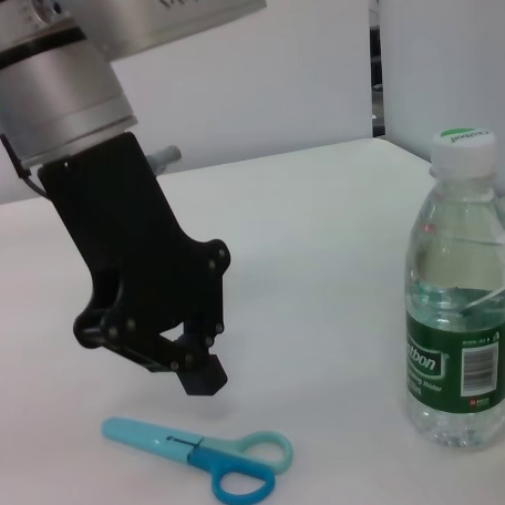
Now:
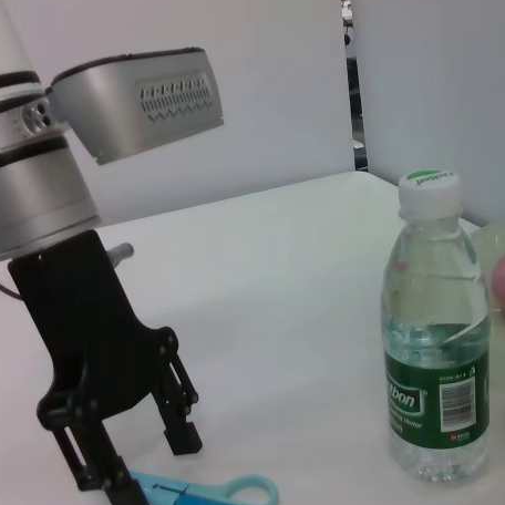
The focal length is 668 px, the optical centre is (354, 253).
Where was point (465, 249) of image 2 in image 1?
[496, 214]
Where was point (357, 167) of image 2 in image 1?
[374, 135]
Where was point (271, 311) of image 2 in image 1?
[287, 273]
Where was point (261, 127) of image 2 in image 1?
[281, 90]
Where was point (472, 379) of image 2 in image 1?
[495, 344]
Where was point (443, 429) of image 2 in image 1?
[463, 393]
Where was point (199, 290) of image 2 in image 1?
hidden
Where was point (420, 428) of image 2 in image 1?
[439, 391]
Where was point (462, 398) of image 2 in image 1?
[484, 363]
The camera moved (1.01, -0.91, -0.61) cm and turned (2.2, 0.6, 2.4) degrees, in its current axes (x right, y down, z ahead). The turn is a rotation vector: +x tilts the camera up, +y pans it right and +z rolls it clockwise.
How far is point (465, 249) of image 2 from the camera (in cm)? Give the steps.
Match in image 1: (496, 214)
Lens distortion: small
Without the rotation = (496, 214) rotated by (-2.2, -0.6, -2.4) degrees = (487, 234)
Shift in x = 487 - 465 = 22 px
Pixels from centre = 487 - 354 = 133 px
Depth = (focal length * move right - pixels from centre * move ahead) / shift = (668 * 1.01 - 133 * (-0.61)) / 22 = (674.68 - (-81.13)) / 22 = 755.81 / 22 = 34.4 cm
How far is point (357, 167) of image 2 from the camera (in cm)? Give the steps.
Match in image 1: (374, 135)
Lens distortion: small
Without the rotation = (374, 135) rotated by (-2.2, -0.6, -2.4) degrees = (363, 161)
Shift in x = 363 - 357 = 6 px, too small to triangulate
Depth by eye: about 99.2 cm
